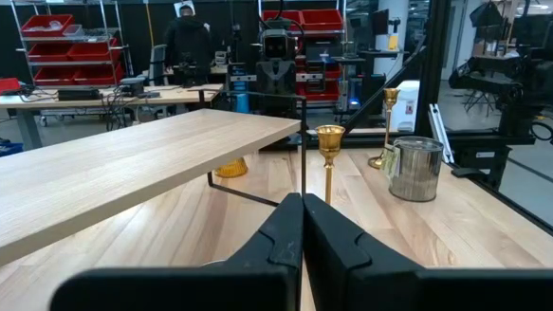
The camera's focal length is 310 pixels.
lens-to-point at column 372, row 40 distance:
3.47 m.
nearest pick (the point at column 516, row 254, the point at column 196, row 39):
The point at column 516, row 254.
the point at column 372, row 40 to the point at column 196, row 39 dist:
1.95 m.
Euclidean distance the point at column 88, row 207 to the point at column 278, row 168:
0.47 m.
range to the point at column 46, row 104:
1.96 m.
